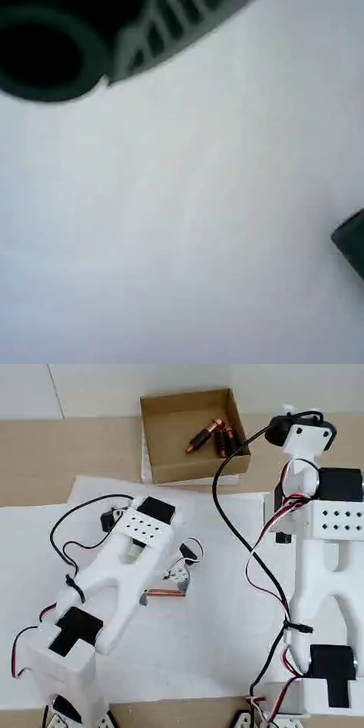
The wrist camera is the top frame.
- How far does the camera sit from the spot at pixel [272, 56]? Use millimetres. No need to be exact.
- approx. 232 mm
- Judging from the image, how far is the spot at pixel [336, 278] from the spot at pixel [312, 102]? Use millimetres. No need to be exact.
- approx. 130 mm
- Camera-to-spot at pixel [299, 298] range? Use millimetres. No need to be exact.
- approx. 259 mm
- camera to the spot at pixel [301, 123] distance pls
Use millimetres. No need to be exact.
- approx. 238 mm
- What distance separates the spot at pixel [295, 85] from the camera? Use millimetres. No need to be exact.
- approx. 234 mm
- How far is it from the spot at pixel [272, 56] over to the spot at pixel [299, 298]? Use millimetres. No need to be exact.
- approx. 177 mm
